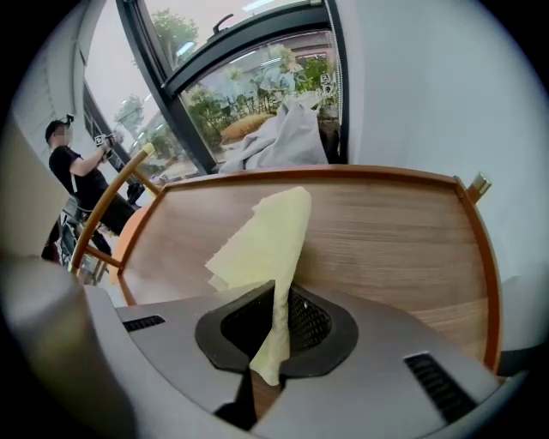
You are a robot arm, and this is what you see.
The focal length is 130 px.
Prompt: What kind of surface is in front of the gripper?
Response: It is a wooden table top with a raised edge, beside a window.

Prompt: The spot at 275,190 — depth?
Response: 17.4 centimeters.

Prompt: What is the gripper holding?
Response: The gripper is holding a pale yellow cloth.

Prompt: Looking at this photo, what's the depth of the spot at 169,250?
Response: 17.3 centimeters.

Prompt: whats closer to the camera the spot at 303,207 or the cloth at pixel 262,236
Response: The spot at 303,207.

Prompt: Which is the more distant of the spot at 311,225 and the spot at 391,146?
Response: The spot at 391,146.

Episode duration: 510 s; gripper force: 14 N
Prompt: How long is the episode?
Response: The episode lasts 510 s.

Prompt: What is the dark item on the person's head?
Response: Cap

